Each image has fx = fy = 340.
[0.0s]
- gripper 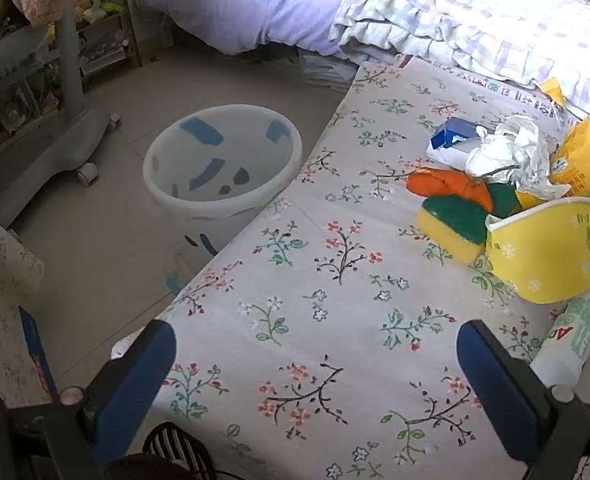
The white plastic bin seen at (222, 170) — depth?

49.5 centimeters

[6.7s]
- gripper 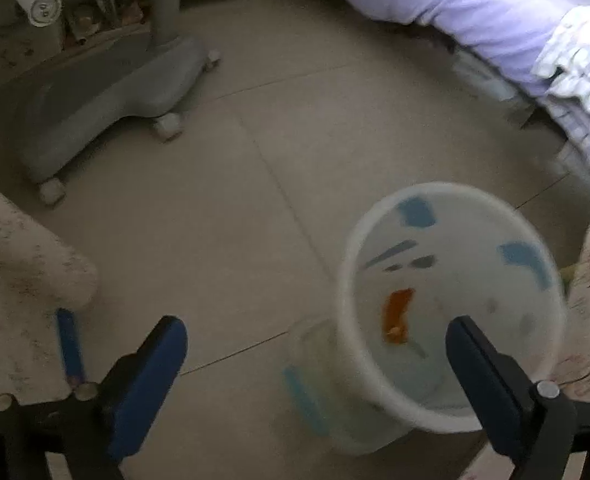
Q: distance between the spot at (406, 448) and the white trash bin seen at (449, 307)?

23.8 centimeters

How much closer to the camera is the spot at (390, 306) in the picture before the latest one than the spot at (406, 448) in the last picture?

17.9 centimeters

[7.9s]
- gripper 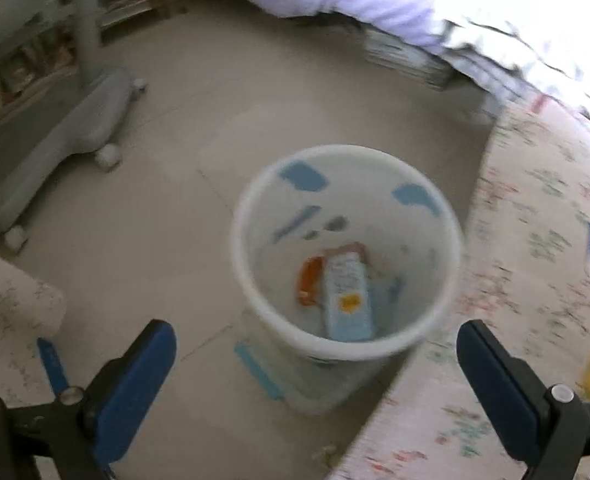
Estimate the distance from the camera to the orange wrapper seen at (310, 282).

41.0 centimeters

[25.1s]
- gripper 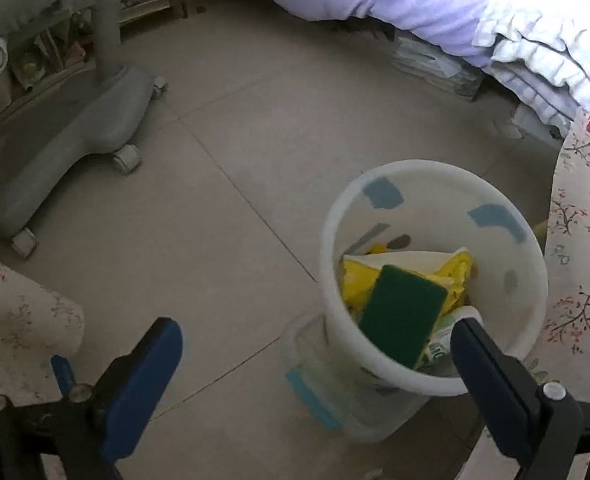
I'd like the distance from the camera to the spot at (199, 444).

41.3 centimeters

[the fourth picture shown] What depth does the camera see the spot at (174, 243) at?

59.0 centimeters

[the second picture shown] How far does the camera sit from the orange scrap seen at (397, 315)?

35.2 centimeters

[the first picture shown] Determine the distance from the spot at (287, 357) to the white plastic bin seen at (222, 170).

35.5 centimeters

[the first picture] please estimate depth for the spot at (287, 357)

20.6 centimeters

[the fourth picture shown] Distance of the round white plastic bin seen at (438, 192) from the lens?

28.3 centimeters

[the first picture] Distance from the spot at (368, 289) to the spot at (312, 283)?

4.0 centimeters

